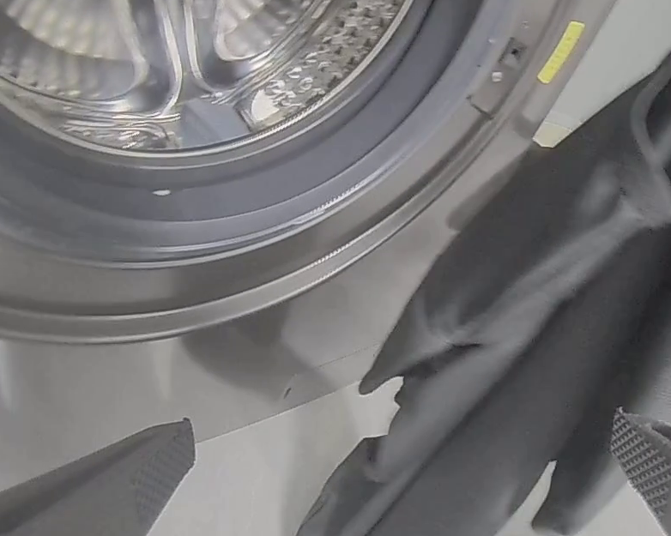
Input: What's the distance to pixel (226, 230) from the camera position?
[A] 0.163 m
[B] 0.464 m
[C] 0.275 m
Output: C
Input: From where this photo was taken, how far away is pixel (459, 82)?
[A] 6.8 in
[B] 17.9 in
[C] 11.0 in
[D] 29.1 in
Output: C
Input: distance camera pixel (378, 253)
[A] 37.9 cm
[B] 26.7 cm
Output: A
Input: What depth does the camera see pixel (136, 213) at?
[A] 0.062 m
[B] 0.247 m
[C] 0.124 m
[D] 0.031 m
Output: B
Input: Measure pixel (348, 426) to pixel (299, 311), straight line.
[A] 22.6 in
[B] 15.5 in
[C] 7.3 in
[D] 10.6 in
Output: D
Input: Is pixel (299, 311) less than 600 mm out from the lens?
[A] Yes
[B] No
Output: A
